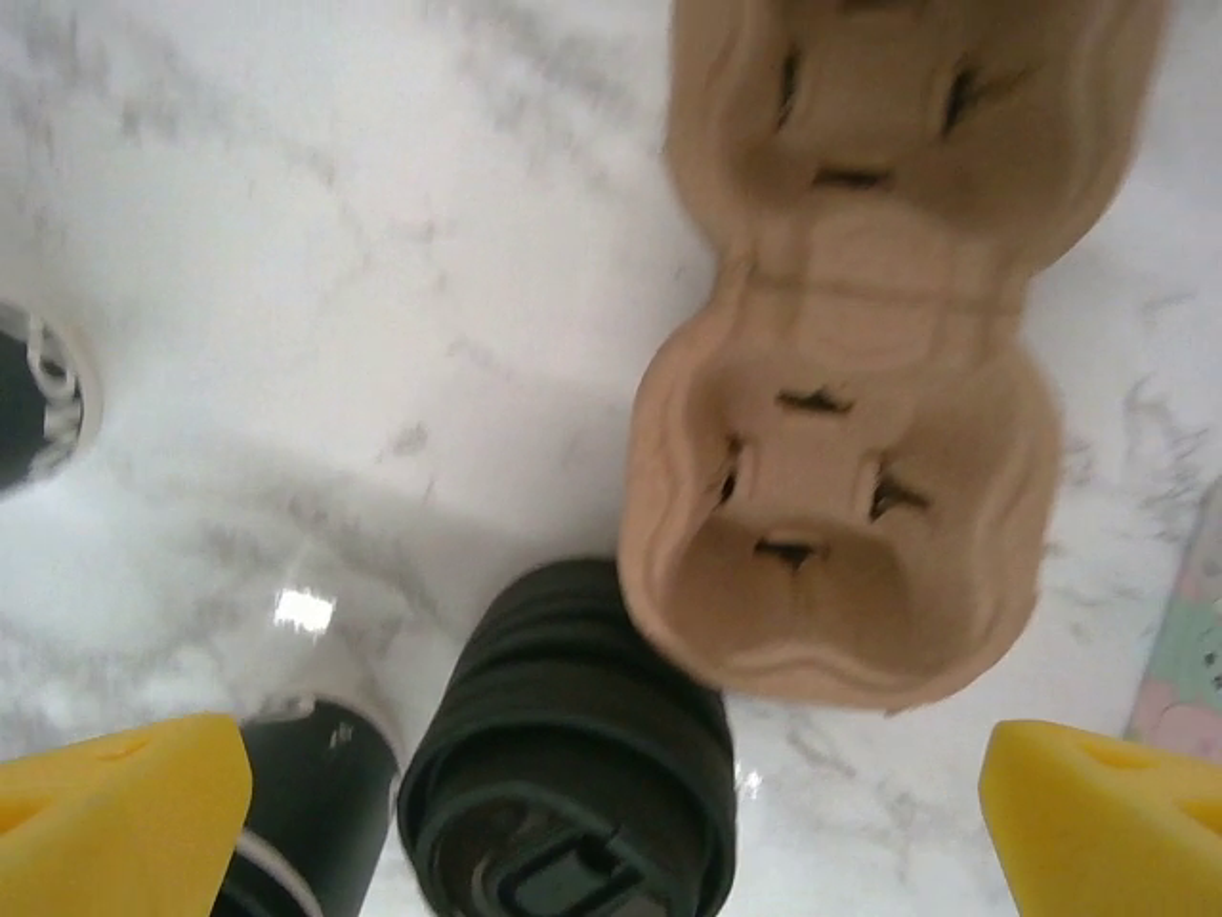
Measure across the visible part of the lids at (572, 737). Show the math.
Actual size ≈ 8.1 cm
Endpoints: (424, 737), (730, 737)
Apparent size = 730 - 424 = 306 px
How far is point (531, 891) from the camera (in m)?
0.18
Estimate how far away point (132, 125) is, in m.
0.25
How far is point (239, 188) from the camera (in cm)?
25.3
